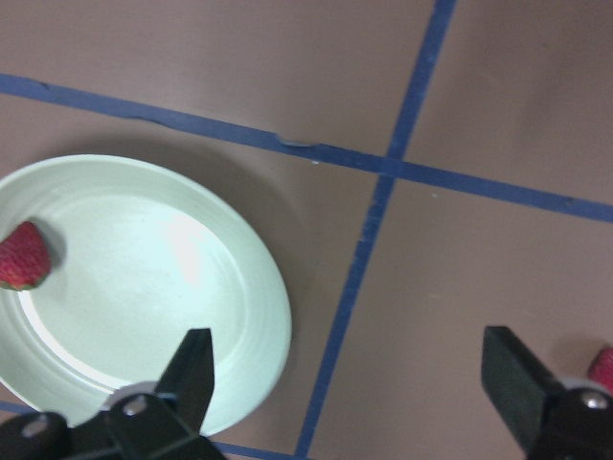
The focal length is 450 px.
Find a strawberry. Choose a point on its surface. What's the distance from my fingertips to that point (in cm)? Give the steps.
Where the fingertips would meet: at (346, 337), depth ≈ 15.9 cm
Strawberry: at (24, 256), depth ≈ 24.5 cm
Forward = object depth - fingertip depth = 24.5 - 15.9 = 8.6 cm
Right of the fingertips ≈ -17.0 cm
Down from the fingertips ≈ -2.4 cm
Total distance = √(forward² + right² + down²) = √(8.6² + (-17.0)² + (-2.4)²) = 19.2 cm
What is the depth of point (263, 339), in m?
0.273
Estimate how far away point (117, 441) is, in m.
0.089
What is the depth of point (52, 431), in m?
0.092
